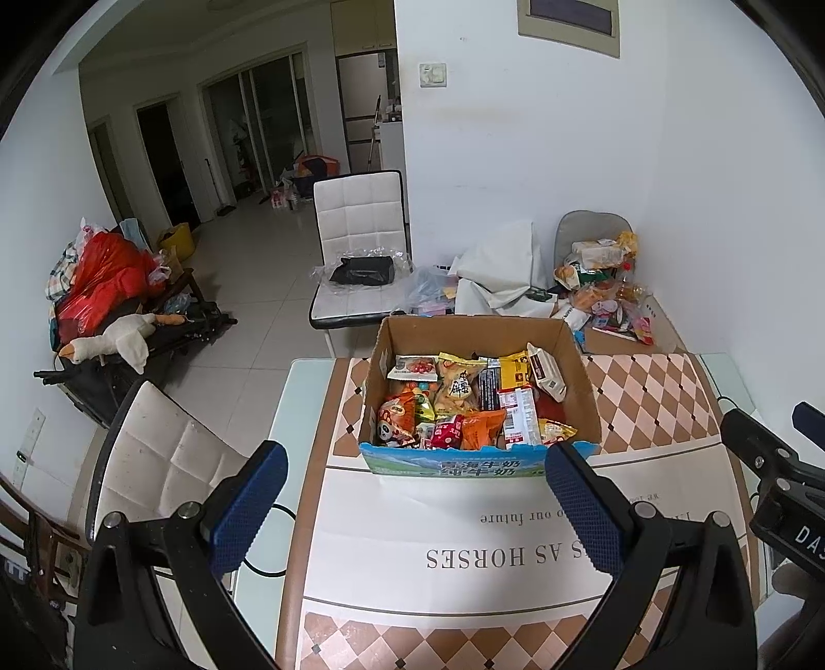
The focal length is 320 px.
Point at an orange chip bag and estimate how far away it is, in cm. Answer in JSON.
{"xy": [479, 429], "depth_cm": 46.0}
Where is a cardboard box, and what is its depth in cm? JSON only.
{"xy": [459, 336], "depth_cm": 57.0}
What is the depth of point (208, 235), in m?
3.026
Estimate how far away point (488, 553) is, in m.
0.374
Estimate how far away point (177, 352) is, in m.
1.698
